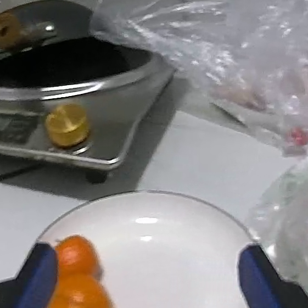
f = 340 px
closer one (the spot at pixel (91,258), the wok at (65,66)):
the spot at pixel (91,258)
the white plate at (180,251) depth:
10.7 inches
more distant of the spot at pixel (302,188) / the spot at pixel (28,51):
the spot at pixel (28,51)
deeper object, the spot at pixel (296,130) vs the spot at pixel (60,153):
the spot at pixel (296,130)
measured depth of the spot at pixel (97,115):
13.4 inches
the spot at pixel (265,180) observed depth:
14.7 inches
